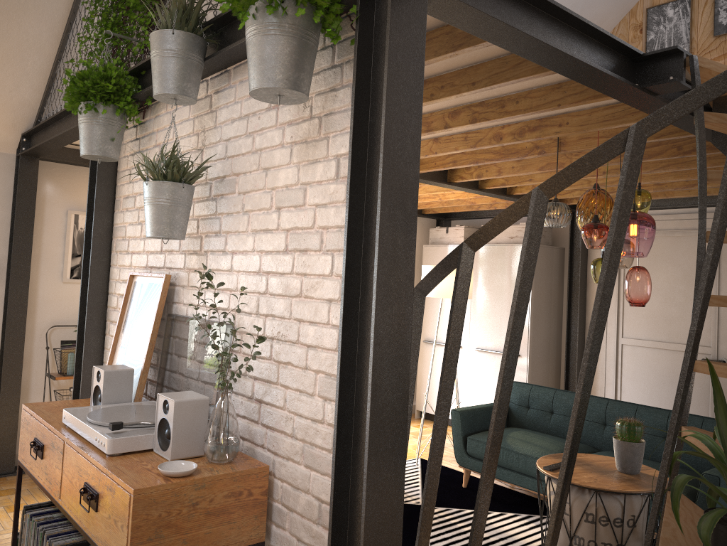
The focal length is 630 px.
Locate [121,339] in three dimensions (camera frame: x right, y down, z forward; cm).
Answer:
(-110, 42, 285)

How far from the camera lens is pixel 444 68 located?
109 inches

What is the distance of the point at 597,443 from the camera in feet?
15.0

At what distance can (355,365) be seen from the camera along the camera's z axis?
1665 mm

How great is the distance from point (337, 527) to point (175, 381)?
114 centimetres

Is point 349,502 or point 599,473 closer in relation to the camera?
point 349,502

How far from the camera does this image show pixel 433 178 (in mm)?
4991

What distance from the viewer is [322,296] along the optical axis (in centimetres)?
187

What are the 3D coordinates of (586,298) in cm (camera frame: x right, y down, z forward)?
(226, 52, 636)

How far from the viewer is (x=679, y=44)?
19.0 feet

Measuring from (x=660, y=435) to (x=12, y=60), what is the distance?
5.05 meters

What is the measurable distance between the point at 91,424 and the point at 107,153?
4.40ft

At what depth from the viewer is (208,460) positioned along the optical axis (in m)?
1.95

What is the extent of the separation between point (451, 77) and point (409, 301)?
146cm

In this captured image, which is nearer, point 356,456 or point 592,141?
point 356,456

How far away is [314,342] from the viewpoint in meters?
1.89

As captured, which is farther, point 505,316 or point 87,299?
point 505,316

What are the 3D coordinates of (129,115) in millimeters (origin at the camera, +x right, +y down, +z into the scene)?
(-1106, -617, 2974)

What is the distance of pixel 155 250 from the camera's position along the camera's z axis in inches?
112

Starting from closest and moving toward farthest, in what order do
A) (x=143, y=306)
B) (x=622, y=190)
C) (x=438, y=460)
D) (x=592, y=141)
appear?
(x=622, y=190), (x=438, y=460), (x=143, y=306), (x=592, y=141)

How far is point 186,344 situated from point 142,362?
0.26 meters

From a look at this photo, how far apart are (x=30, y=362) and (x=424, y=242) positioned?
445 centimetres

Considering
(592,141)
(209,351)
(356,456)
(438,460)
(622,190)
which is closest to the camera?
(622,190)
